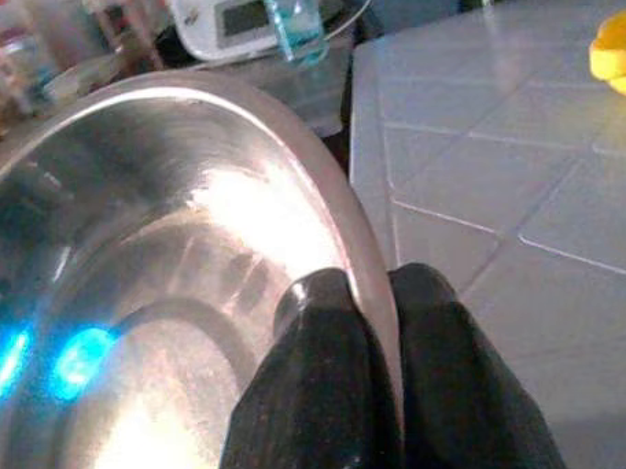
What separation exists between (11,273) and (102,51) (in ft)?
3.86

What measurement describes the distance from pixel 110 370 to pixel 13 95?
3.702 feet

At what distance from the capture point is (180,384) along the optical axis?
13.9cm

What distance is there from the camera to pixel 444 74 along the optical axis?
58.1 centimetres

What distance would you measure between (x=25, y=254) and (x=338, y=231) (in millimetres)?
113

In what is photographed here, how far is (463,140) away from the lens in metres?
0.43

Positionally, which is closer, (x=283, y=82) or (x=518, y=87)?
(x=518, y=87)

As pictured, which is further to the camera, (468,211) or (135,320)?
(468,211)

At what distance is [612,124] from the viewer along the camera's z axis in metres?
0.37

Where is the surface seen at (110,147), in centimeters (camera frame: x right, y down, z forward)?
(-5.2, -2.2, 14.6)

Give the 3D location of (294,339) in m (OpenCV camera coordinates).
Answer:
(-0.002, 0.013, 0.071)

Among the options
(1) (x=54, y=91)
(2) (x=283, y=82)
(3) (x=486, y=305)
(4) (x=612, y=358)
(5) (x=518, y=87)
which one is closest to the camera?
(4) (x=612, y=358)

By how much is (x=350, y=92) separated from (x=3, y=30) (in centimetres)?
74.7

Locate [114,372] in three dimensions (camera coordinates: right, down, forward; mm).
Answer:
(-56, 39, 157)

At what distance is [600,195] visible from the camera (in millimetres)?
307

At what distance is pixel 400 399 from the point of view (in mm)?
69

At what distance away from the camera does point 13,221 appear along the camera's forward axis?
15.6cm

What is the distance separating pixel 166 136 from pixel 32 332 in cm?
7.5

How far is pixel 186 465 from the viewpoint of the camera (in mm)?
129

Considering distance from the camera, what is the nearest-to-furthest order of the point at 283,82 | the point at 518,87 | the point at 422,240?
1. the point at 422,240
2. the point at 518,87
3. the point at 283,82

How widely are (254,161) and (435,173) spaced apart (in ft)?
0.94

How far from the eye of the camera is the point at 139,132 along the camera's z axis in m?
0.14

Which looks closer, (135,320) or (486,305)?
(135,320)
